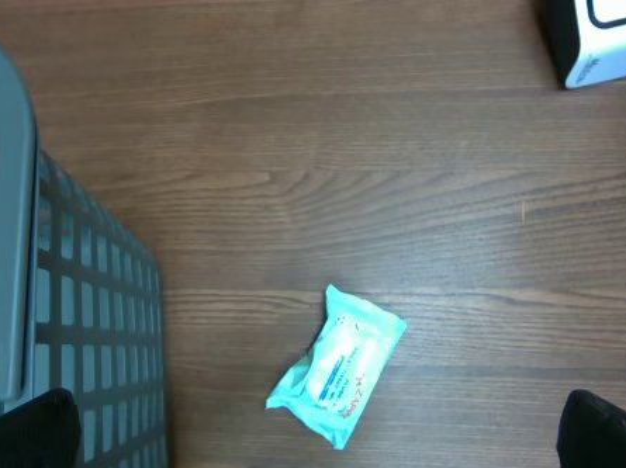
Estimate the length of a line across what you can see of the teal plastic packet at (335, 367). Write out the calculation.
True size ≈ 12.3 cm
Opposite edges: (305, 424), (370, 303)
Apparent size = √((370 − 305)² + (424 − 303)²) = 137 px
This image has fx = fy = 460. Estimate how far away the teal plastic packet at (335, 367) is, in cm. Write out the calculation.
Depth = focal length × true size ÷ apparent size = 460 × 12.3 ÷ 137 = 41.3 cm
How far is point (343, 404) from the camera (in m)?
0.400
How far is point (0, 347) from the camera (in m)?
0.165
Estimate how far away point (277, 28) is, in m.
0.509
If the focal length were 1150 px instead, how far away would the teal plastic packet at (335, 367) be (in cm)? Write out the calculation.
Depth = focal length × true size ÷ apparent size = 1150 × 12.3 ÷ 137 = 103.2 cm
